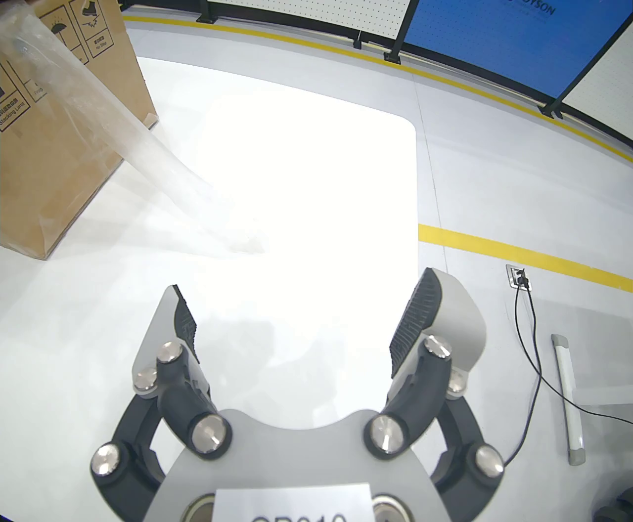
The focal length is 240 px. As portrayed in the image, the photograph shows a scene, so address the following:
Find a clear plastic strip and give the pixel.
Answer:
(149, 158)

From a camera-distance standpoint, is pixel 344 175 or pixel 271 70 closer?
pixel 344 175

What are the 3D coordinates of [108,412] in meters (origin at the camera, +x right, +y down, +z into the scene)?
(-0.161, 0.121, 0.188)

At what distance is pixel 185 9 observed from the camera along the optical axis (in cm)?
168.9

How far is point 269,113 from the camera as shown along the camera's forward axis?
0.376 m

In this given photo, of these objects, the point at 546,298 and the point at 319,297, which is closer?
the point at 319,297

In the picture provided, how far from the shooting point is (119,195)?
0.274m

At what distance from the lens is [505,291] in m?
1.044

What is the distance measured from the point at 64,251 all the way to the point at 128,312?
0.108 metres

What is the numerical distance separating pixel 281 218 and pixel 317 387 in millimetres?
185

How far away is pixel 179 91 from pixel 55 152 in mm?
236

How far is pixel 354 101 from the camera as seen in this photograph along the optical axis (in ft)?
4.812

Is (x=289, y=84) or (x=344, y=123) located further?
(x=289, y=84)

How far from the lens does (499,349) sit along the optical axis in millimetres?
921

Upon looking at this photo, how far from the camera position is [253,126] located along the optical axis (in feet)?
1.174

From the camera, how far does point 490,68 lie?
5.656 feet

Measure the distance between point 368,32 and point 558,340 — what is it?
2294mm

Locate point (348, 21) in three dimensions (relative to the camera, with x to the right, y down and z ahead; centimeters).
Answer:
(30.9, -180.3, 164.3)
